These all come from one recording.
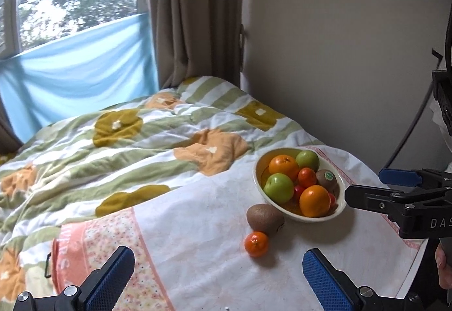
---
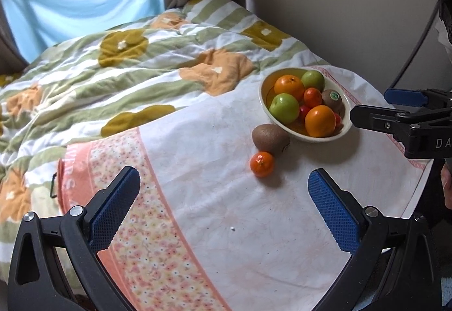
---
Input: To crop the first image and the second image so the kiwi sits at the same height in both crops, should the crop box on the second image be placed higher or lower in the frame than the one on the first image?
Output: Higher.
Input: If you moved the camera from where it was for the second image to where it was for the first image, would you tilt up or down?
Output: Up.
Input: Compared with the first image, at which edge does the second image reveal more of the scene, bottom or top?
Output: Bottom.
